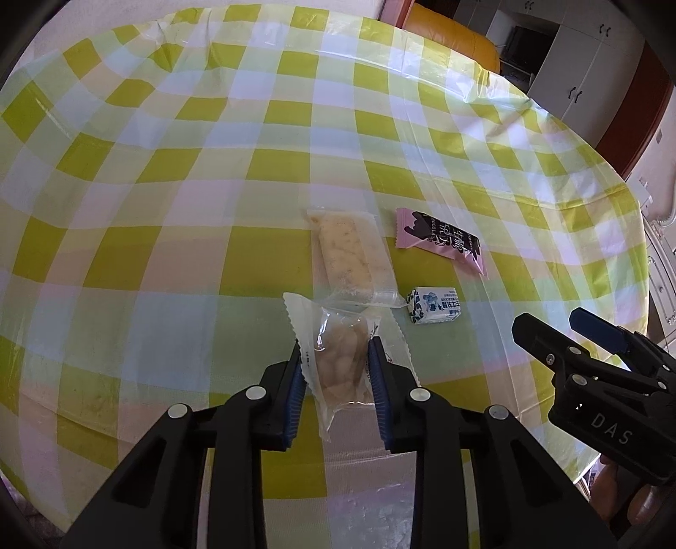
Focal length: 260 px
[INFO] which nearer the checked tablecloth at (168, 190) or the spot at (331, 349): The spot at (331, 349).
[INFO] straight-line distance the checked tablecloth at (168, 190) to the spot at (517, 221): 38.8 cm.
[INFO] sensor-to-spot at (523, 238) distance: 25.8 cm.
